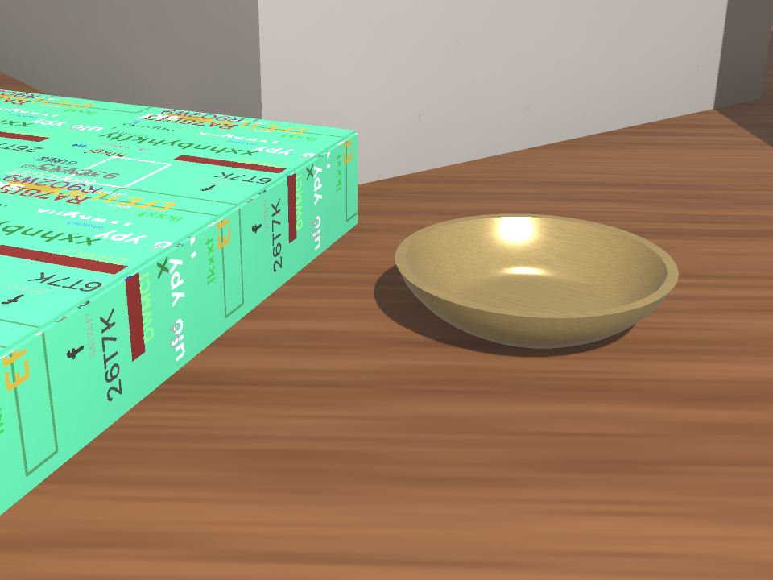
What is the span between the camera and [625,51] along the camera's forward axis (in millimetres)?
495

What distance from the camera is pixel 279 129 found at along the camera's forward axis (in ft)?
1.222

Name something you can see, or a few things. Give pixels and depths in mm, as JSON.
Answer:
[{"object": "bowl", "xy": [535, 277], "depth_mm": 331}]

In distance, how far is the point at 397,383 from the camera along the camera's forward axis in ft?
0.907

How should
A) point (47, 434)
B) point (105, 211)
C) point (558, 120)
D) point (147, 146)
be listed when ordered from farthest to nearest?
point (558, 120) → point (147, 146) → point (105, 211) → point (47, 434)

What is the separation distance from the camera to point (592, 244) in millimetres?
331

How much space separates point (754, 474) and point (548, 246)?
0.114 m

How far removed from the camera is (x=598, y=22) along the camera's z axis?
479 mm

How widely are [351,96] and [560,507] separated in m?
0.223

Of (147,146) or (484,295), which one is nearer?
(484,295)

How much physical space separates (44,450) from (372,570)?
77 millimetres

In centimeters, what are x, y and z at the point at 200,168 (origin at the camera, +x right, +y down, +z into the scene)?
(-5.6, -3.6, 32.9)

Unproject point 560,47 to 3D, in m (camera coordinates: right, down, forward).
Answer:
(0.074, -0.103, 0.470)

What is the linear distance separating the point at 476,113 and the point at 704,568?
0.274 meters

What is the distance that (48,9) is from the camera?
528 mm

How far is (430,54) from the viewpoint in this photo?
0.427 metres

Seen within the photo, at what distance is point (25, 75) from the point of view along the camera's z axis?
1.887ft

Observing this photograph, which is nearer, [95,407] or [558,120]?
[95,407]
